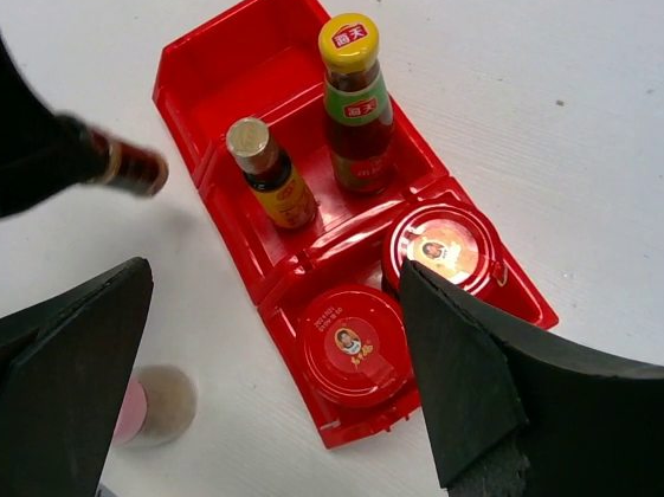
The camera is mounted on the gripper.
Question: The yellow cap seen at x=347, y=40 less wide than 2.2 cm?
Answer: No

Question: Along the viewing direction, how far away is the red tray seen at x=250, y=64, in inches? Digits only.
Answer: 18.9

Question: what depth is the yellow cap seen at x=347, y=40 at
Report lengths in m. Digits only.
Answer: 0.251

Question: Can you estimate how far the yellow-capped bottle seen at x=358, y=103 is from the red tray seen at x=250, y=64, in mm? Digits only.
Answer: 231

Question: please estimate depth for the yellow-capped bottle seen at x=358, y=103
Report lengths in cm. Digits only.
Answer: 28.6

